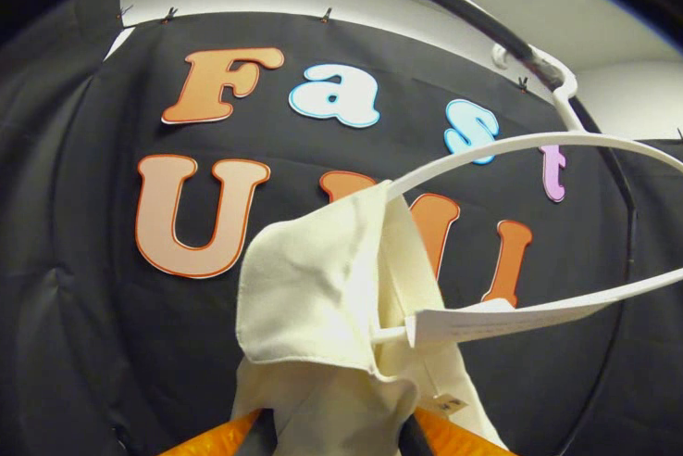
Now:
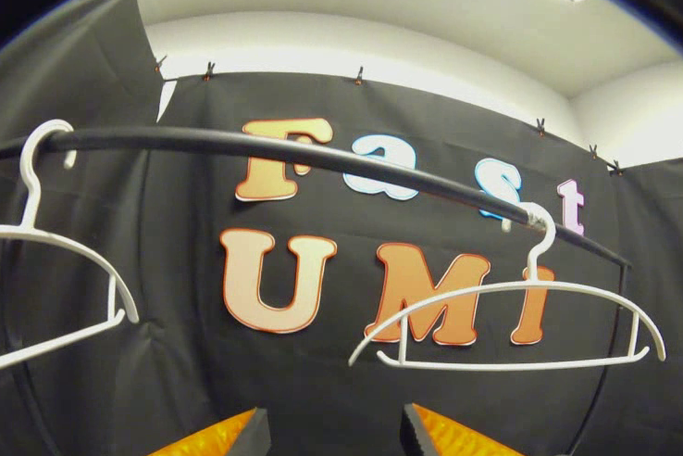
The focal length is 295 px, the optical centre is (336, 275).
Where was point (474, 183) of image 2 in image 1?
[443, 120]
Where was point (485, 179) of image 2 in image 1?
[457, 118]
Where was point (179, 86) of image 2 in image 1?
[135, 31]
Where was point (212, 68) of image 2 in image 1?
[173, 12]
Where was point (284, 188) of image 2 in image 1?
[218, 110]
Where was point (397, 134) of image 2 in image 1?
[358, 66]
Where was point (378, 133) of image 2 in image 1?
[337, 63]
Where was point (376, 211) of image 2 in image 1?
[324, 139]
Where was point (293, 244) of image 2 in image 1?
[219, 168]
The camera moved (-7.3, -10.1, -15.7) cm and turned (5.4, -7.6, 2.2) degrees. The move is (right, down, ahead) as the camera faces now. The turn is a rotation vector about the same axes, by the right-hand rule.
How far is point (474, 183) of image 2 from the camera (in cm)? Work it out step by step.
In image 1: (443, 120)
Lens distortion: too large to triangulate
Depth by eye: about 83.7 cm
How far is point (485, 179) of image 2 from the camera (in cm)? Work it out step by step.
In image 1: (457, 118)
Lens distortion: too large to triangulate
Depth by eye: about 82.1 cm
